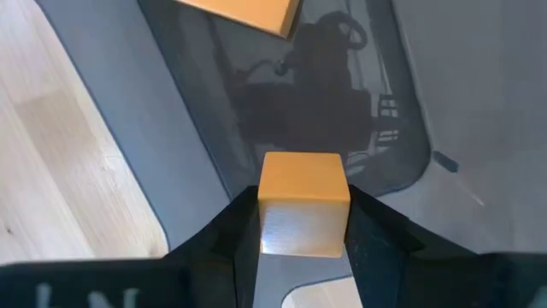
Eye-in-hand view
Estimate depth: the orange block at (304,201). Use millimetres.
91 millimetres

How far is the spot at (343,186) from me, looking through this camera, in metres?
0.10 metres

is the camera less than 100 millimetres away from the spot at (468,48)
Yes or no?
no

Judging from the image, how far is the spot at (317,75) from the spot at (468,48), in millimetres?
73 millimetres

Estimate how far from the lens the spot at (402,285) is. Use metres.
0.06 metres

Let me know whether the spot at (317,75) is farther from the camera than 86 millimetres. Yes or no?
yes

